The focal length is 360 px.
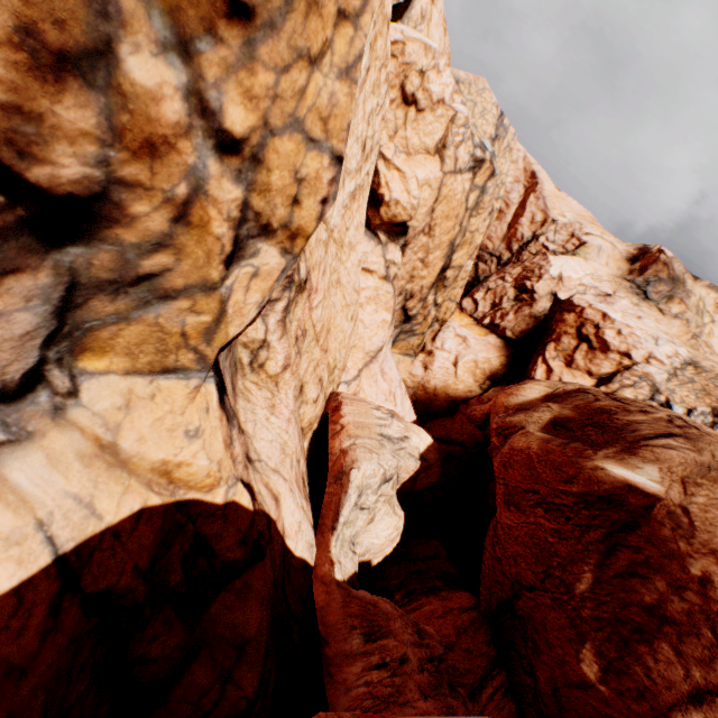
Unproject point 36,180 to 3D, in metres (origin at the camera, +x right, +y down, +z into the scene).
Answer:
(-3.92, -2.17, 4.36)

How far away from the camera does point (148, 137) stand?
4707 millimetres

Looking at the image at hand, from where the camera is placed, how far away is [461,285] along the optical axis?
107ft

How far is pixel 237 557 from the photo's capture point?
8.70 m

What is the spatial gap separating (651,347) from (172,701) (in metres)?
34.5

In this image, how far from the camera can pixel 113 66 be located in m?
3.99

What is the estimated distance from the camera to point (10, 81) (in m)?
3.52

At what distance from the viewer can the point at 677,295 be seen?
35188 millimetres

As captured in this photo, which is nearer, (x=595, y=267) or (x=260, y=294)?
(x=260, y=294)

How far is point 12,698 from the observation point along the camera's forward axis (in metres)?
5.13

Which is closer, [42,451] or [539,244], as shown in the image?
[42,451]

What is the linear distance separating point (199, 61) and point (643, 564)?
50.5ft

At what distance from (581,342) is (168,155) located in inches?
1293

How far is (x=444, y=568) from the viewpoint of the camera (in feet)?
67.5

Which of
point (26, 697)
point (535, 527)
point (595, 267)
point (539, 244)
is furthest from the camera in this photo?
point (539, 244)

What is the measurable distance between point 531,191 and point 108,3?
155 feet

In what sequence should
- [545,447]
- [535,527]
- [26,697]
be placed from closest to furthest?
[26,697] → [535,527] → [545,447]

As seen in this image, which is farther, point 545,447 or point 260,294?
point 545,447

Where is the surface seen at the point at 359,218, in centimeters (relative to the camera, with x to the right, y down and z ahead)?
(3, -712, 1816)

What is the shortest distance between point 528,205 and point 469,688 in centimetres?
4374

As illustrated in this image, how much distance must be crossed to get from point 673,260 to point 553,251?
11336 mm

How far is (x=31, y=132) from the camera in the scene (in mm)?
3949

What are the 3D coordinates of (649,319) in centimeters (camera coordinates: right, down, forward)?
(2676, -367, 3312)
